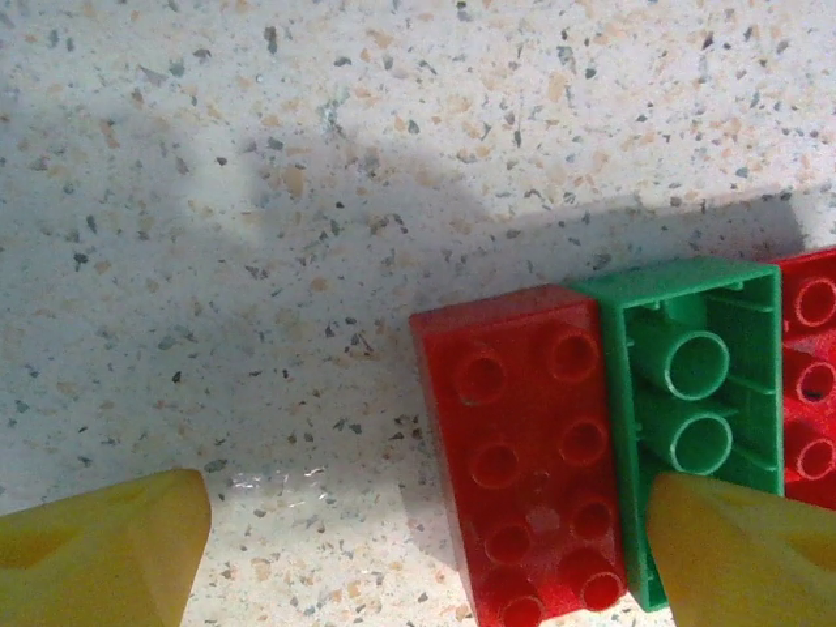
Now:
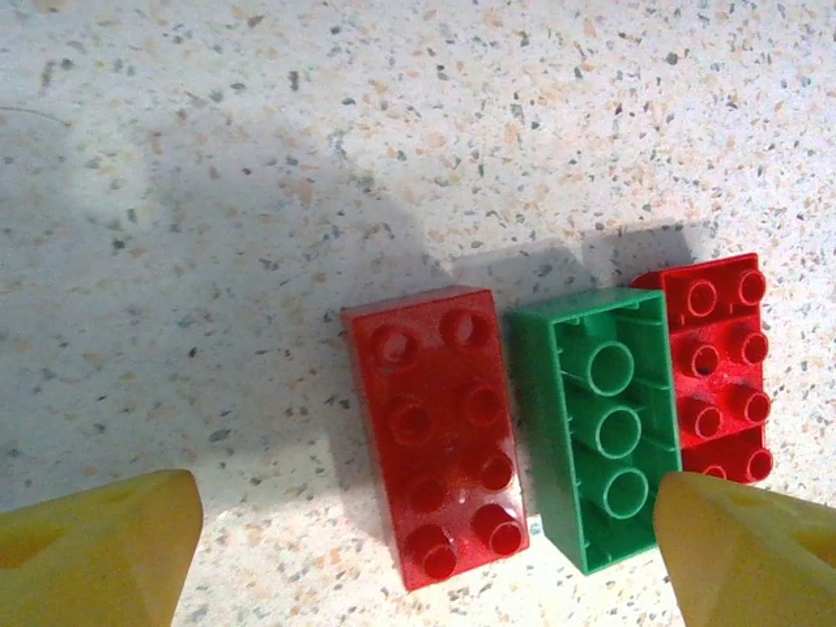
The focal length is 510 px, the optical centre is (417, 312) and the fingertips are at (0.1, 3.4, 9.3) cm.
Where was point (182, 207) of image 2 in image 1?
[148, 209]
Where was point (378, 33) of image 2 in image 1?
out of view
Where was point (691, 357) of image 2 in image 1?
[797, 377]
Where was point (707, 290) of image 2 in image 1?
[825, 290]
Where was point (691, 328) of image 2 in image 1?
[800, 338]
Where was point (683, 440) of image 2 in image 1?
[785, 472]
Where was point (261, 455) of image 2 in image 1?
[264, 485]
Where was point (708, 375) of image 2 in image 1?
[819, 400]
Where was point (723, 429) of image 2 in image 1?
[833, 464]
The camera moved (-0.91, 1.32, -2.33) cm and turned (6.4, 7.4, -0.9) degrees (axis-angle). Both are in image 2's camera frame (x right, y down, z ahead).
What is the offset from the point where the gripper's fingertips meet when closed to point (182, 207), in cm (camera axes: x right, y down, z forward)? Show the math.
In image 1: (148, 209)
Lens distortion: small
With the camera's turn undone = (148, 209) rotated by (-6.4, -7.4, 0.9) degrees = (64, 256)
Parallax in x = 64 - 182 = -118 px
Pixels from centre = 64 - 417 = -353 px
Depth = (focal length * move right - pixels from centre * move ahead) / parallax = (510 * (-0.91) - (-353) * (-2.33)) / (-118) = (-464.1 - 822.49) / (-118) = -1286.59 / (-118) = 10.9 cm
Right of the camera = (x - centre x) * depth / focal length = (182 - 417) * 10.9 / 510 = -5.0 cm
Down from the camera = (y - centre y) * depth / focal length = (207 - 312) * 10.9 / 510 = -2.2 cm
Offset = (right, down, depth) - fingertips = (-5.0, -2.2, 10.9) - (0.1, 3.4, 9.3) = (-5.1, -5.6, 1.6) cm
Would closing now pinch that exact spot? no
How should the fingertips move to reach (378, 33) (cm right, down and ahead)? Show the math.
In image 1: out of view, so can't triangulate
Depth by eye: about 11.7 cm
Right of the camera = (x - centre x) * depth / focal length = (378 - 417) * 11.7 / 510 = -0.9 cm
Down from the camera = (y - centre y) * depth / focal length = (33 - 312) * 11.7 / 510 = -6.4 cm
Offset = (right, down, depth) - fingertips = (-0.9, -6.4, 11.7) - (0.1, 3.4, 9.3) = (-1.0, -9.8, 2.4) cm
Would closing now pinch that exact spot? no
